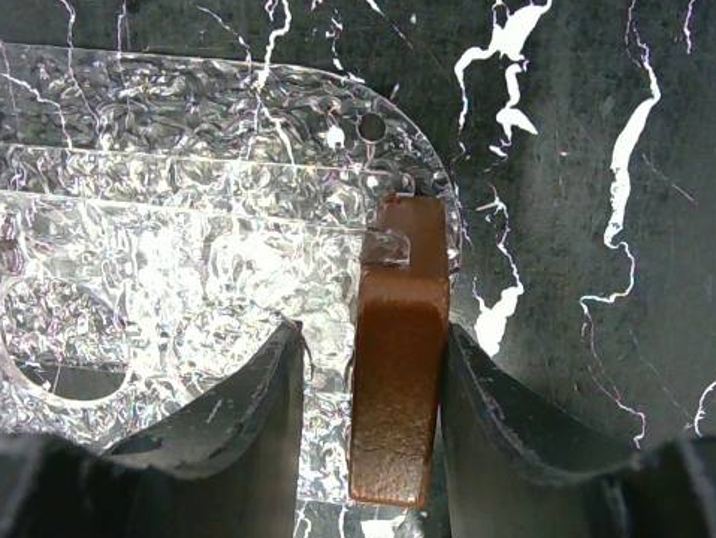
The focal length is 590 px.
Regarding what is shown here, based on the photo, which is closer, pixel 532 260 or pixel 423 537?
pixel 532 260

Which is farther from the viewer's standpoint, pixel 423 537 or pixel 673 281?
pixel 423 537

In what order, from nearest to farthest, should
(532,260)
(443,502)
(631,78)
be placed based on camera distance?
(631,78)
(532,260)
(443,502)

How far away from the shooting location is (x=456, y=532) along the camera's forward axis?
0.113m

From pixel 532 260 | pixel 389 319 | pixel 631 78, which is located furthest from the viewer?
pixel 532 260

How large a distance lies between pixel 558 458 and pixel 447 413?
2.16 inches

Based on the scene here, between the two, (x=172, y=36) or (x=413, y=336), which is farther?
(x=172, y=36)

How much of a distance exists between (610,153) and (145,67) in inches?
5.96

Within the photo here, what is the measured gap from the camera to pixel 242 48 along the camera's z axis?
0.185 metres

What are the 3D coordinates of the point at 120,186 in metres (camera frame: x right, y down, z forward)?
(-0.081, -0.029, 0.204)

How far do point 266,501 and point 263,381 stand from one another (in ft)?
0.069

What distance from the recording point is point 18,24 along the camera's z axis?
0.628ft

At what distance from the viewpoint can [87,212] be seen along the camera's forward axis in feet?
0.507

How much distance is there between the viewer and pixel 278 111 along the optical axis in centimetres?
19.0

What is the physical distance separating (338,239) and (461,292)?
0.237 ft

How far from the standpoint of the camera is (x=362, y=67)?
0.600 ft

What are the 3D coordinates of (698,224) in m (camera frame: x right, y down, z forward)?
(0.112, -0.014, 0.186)

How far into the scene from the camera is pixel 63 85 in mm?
196

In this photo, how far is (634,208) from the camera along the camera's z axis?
0.187 m

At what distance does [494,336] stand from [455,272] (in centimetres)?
2.9

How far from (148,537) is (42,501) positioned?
0.018 m

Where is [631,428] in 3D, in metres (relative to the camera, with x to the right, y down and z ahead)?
(0.103, 0.060, 0.215)

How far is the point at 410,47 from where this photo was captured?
179 millimetres
